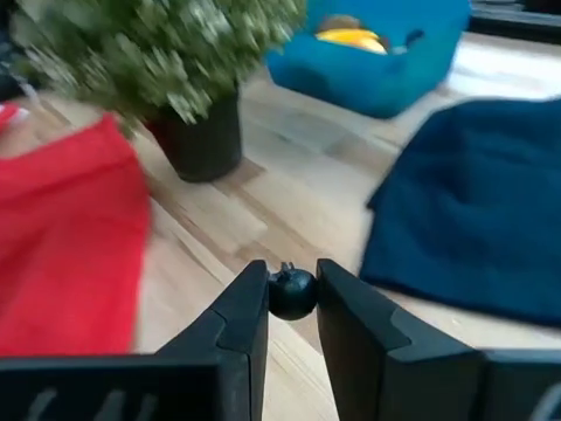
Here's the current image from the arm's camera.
does the camera sit more than 5 inches from the cloths near (112,234)
A: Yes
B: No
Answer: A
Of the two, the spot at (216,336) and the spot at (73,129), which one is farther back?
A: the spot at (73,129)
B: the spot at (216,336)
Answer: A
how far away is the spot at (233,400) from the camera in this shot
A: 1.3 inches
B: 1.8 inches
Answer: B
Need depth of the spot at (67,92) from the camera.
A: 14.8 inches
B: 4.4 inches
C: 8.1 inches
Answer: C
Tell me the distance between the camera and the spot at (337,361).
A: 5.0 inches
B: 3.2 inches
Answer: B
closest to cam between the spot at (13,116) and the spot at (366,297)?
A: the spot at (13,116)
B: the spot at (366,297)
Answer: B
Please give distance of the spot at (13,116) from the cloths near (112,234).
A: 3.0 inches
B: 6.5 inches
C: 1.4 inches
D: 14.0 inches
Answer: D
